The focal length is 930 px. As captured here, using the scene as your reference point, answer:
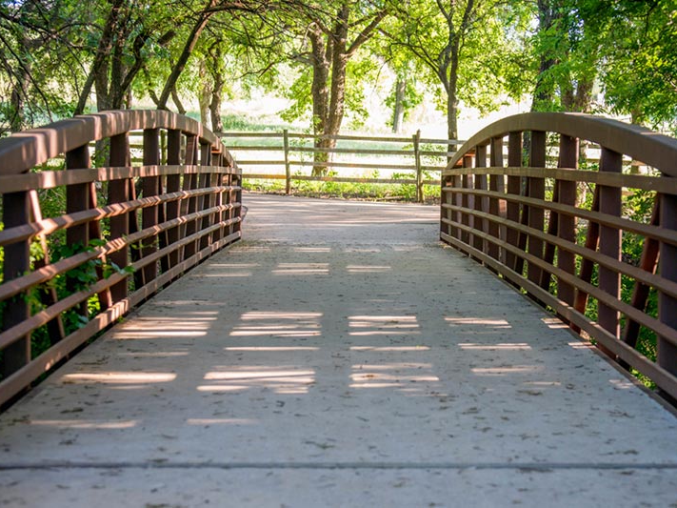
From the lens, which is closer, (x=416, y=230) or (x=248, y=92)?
(x=416, y=230)

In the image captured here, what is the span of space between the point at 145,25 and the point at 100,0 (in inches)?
26.3

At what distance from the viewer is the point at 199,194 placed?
8.74 metres

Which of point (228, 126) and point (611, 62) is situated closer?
point (611, 62)

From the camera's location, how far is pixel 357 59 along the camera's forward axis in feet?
114

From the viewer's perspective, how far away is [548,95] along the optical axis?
16.7 meters

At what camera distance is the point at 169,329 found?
571 cm

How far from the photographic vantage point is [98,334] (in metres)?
5.89

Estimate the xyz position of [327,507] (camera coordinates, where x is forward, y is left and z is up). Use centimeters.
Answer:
(294, 4, -80)

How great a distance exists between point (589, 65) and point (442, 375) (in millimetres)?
10171

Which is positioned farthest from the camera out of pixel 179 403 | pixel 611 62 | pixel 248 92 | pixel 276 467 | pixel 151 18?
pixel 248 92

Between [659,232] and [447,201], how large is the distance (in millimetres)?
7877

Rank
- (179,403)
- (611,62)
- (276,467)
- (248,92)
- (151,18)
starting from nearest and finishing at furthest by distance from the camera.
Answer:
(276,467), (179,403), (151,18), (611,62), (248,92)

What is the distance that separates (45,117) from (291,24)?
3203mm

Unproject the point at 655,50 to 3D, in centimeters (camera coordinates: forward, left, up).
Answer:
(1199, -408, 262)

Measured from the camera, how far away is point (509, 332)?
5.78 m

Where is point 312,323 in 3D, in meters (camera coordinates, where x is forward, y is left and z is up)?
(5.95, 0.16, -0.44)

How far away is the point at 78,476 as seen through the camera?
317 centimetres

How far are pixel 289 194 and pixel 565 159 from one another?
57.4 ft

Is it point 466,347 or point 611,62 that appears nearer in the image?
point 466,347

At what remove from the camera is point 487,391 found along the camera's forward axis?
14.3ft

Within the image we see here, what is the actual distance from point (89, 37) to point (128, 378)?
6193mm

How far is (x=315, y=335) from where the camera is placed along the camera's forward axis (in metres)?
5.59
